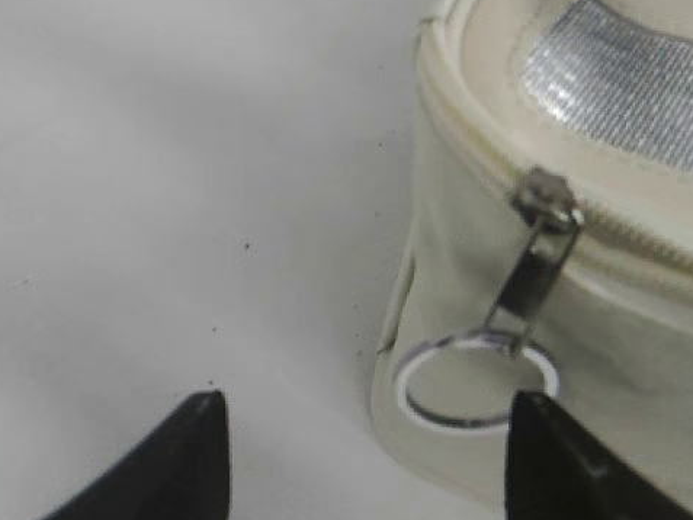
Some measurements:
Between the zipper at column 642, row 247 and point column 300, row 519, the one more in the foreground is the zipper at column 642, row 247.
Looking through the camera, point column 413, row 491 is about 216 mm away.
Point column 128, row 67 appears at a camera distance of 317 mm.
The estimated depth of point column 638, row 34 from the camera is 135 mm.
